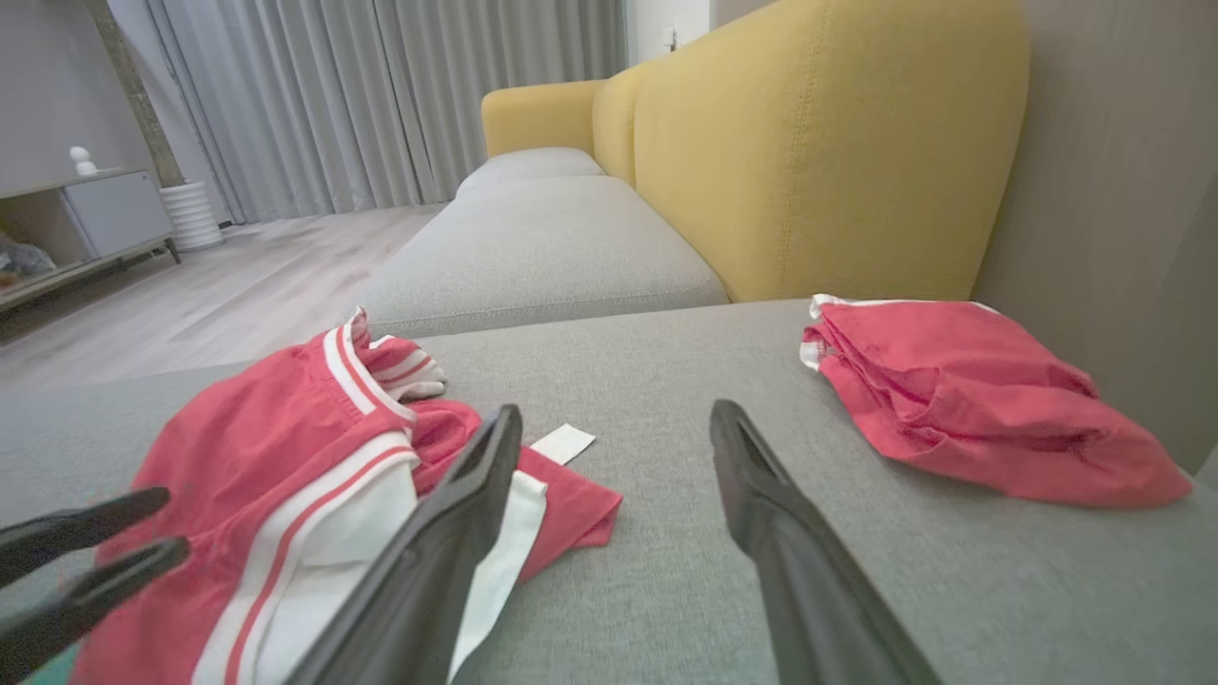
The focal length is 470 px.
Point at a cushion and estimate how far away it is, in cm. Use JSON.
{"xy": [543, 248], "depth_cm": 72.0}
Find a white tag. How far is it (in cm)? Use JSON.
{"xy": [568, 440], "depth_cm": 27.6}
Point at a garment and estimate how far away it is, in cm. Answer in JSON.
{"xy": [971, 405], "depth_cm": 22.3}
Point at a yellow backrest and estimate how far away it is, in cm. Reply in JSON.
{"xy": [826, 120], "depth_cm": 50.4}
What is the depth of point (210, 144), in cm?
307.4
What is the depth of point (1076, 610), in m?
0.18
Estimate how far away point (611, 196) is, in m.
1.11
